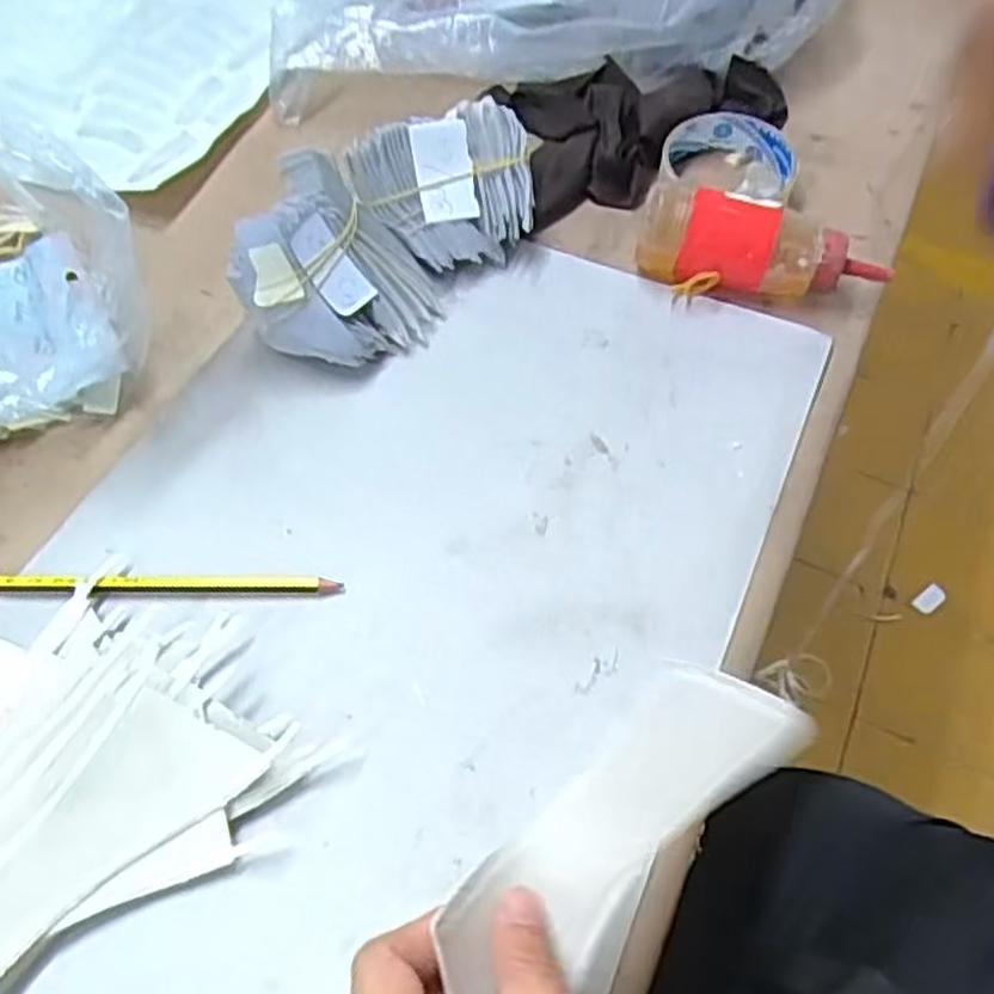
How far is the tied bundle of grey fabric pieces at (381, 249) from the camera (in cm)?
50.4
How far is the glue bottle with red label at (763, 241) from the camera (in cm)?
52.0
